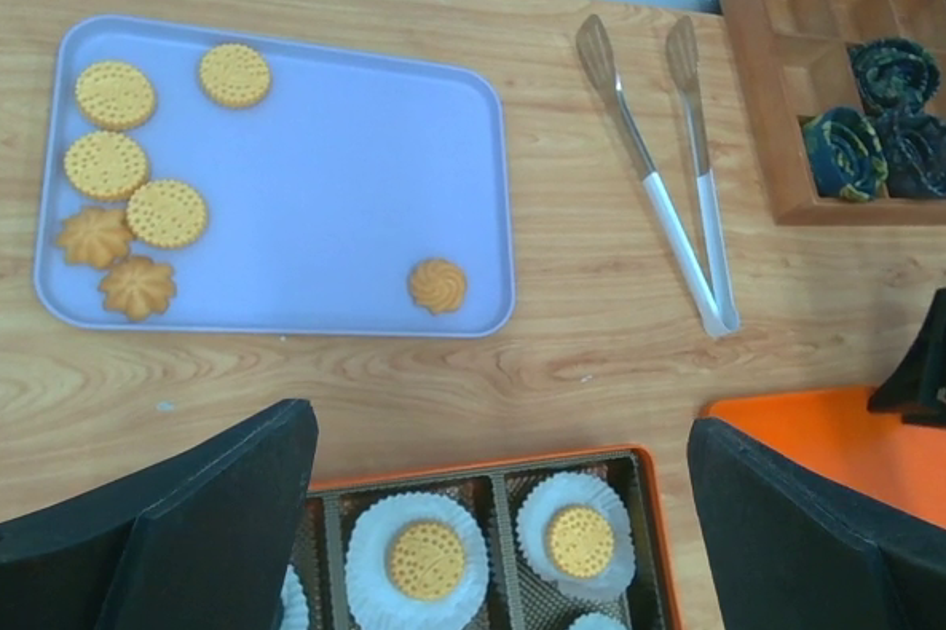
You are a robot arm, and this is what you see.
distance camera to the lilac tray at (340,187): 497 mm
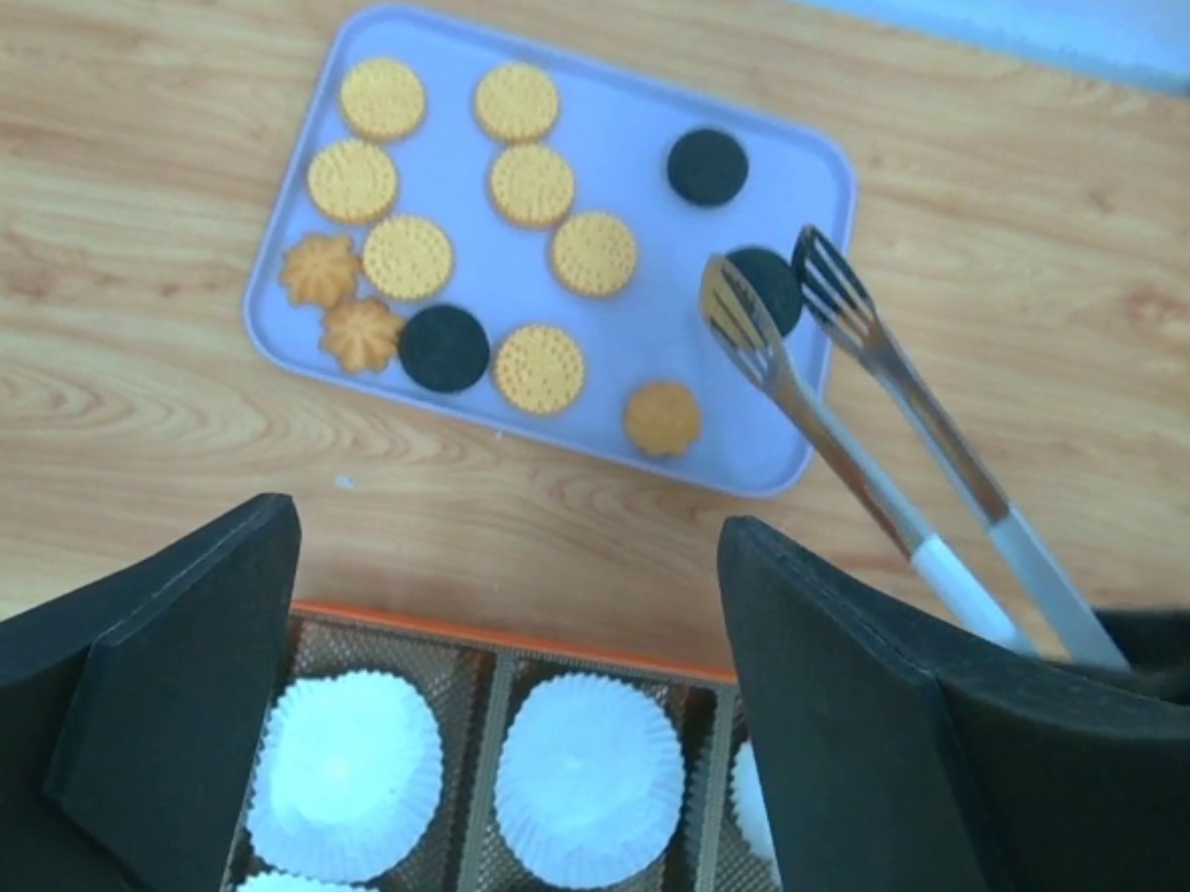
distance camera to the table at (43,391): 433 mm
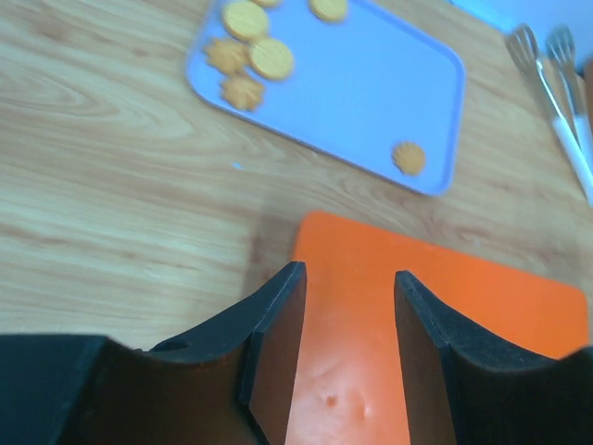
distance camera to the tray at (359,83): 466 mm
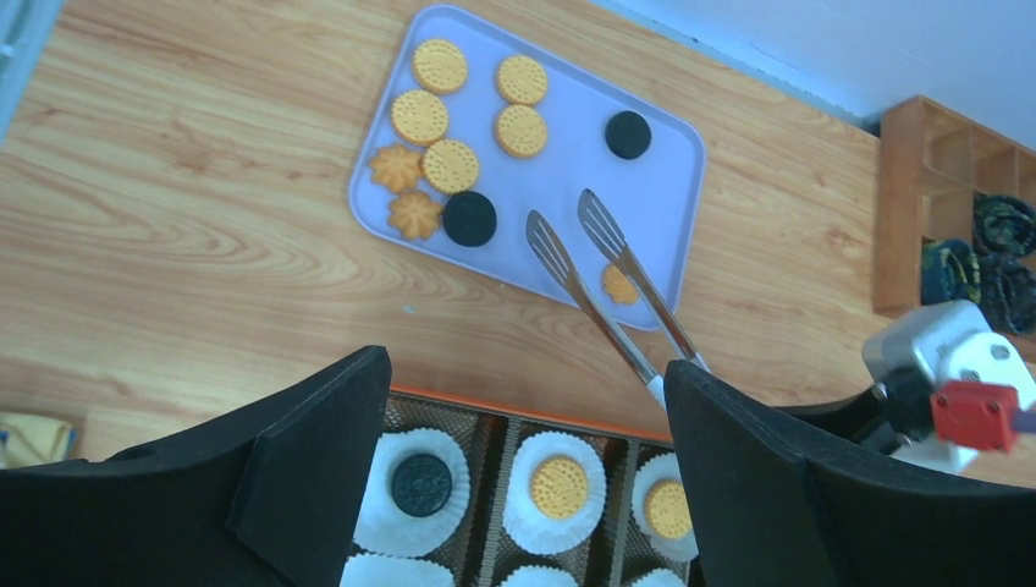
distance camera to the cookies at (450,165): 441 mm
